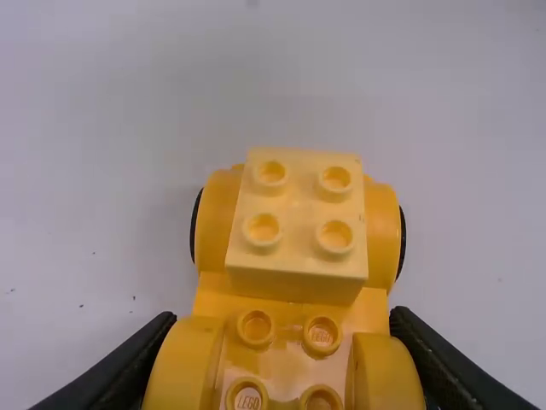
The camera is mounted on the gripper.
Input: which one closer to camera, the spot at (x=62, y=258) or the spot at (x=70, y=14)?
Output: spot at (x=62, y=258)
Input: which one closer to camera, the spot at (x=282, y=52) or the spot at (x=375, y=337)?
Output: spot at (x=375, y=337)
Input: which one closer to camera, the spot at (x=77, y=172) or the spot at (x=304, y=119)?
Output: spot at (x=77, y=172)
